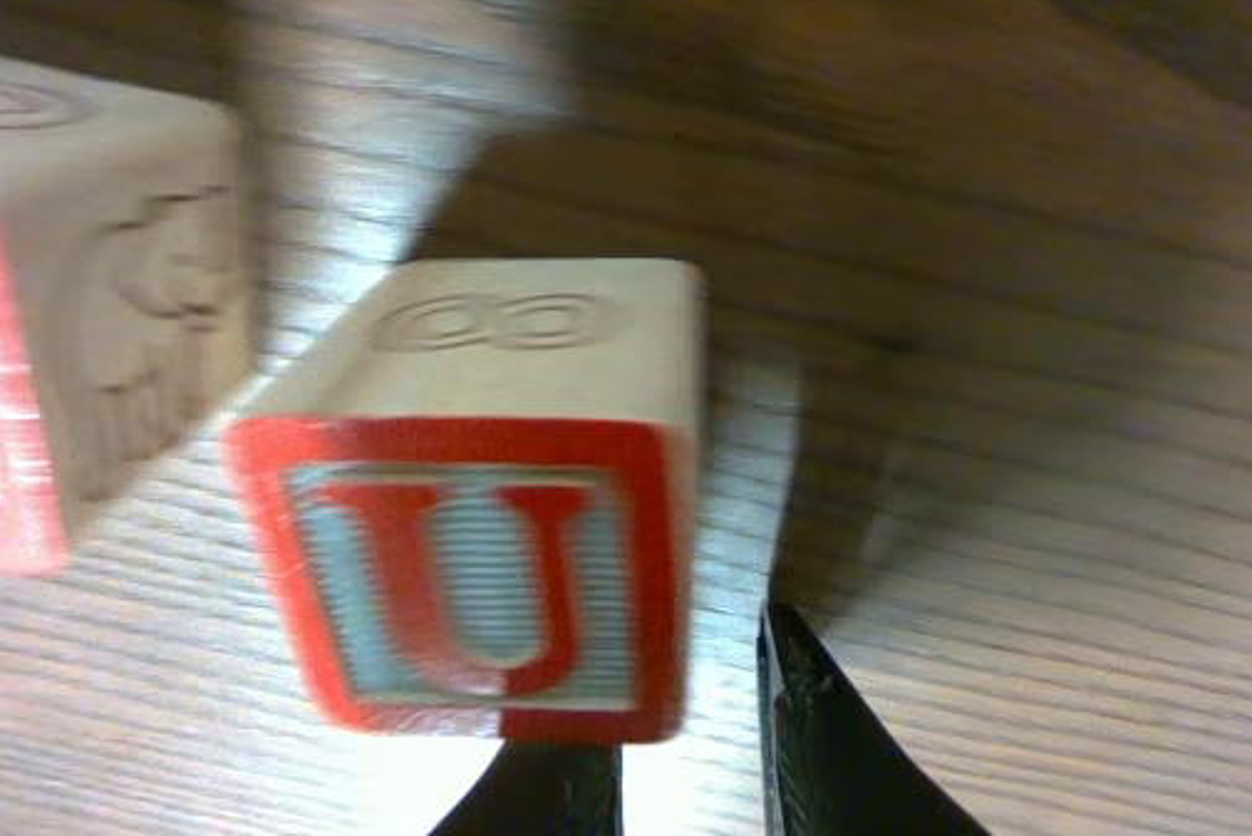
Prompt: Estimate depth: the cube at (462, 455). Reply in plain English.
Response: Depth: 5.1 cm.

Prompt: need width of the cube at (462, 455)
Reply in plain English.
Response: 3.0 cm, roughly.

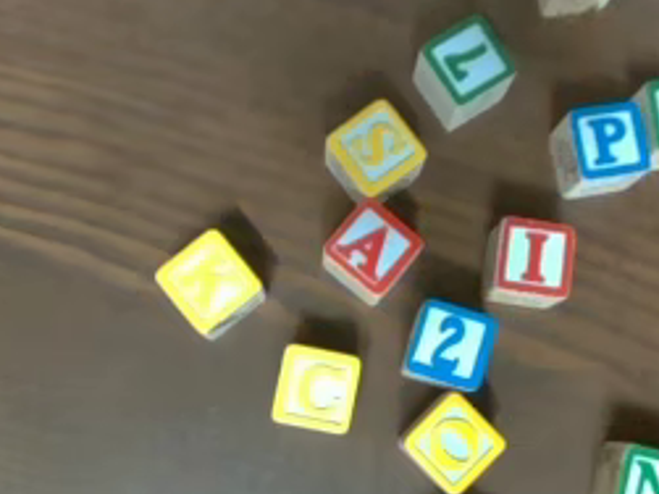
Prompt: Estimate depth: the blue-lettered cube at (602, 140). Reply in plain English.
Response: Depth: 34.5 cm.

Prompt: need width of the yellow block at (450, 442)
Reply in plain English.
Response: 3.0 cm, roughly.

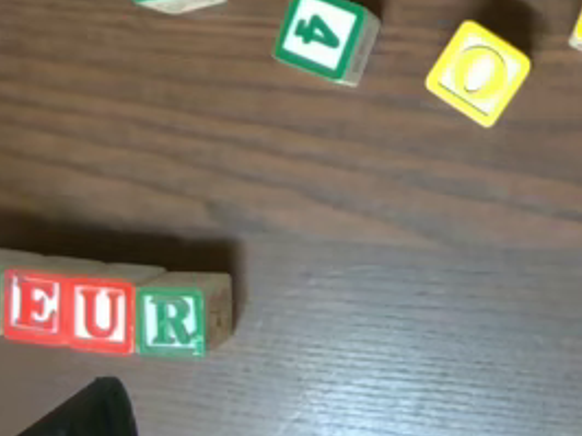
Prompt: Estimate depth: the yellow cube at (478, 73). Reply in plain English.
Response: Depth: 26.2 cm.

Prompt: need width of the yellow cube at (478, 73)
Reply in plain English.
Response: 3.0 cm, roughly.

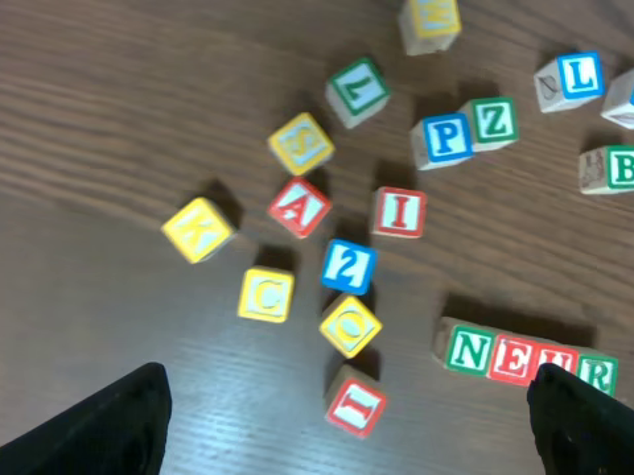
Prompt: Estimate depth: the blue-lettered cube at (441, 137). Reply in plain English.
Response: Depth: 27.9 cm.

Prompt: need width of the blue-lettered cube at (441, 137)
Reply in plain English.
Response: 3.8 cm, roughly.

